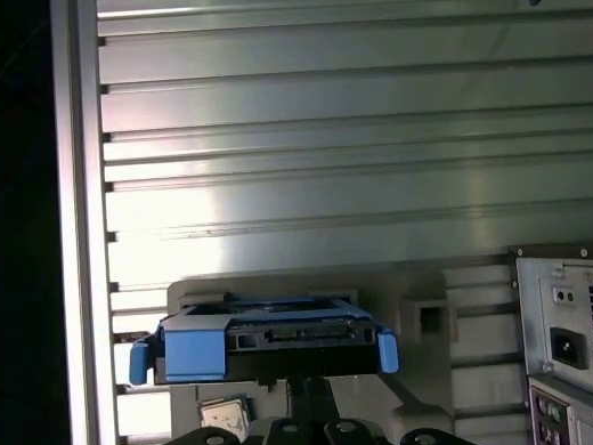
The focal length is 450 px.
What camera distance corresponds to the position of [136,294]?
348 millimetres

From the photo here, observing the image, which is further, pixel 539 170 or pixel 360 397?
pixel 539 170

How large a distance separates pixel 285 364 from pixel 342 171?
7.84 inches

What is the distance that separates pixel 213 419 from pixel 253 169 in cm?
19.1

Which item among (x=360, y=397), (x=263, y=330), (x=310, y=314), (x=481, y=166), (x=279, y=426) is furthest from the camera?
(x=481, y=166)

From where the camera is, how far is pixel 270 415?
0.339m

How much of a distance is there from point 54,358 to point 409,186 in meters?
1.069

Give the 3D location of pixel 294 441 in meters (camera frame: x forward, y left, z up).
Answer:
(0.102, 0.000, -0.050)

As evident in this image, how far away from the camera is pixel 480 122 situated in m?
0.375

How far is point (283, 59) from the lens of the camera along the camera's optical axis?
367mm

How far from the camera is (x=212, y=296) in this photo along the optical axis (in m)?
0.337

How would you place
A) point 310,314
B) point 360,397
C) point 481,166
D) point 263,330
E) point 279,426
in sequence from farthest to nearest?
point 481,166 → point 360,397 → point 310,314 → point 263,330 → point 279,426

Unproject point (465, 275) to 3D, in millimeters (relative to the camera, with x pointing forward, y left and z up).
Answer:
(366, -135, -43)

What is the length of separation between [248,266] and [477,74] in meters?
0.245

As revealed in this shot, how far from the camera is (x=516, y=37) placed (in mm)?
381

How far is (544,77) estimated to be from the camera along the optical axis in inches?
14.99

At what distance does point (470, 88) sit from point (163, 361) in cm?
32.0

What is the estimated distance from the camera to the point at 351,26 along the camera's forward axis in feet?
1.222

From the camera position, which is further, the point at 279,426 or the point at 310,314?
the point at 310,314

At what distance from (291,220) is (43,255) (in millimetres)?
980

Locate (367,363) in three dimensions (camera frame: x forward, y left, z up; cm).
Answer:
(20.1, -3.2, -6.3)

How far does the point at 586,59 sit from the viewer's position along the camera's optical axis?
1.260 feet

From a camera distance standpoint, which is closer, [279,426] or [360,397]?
[279,426]
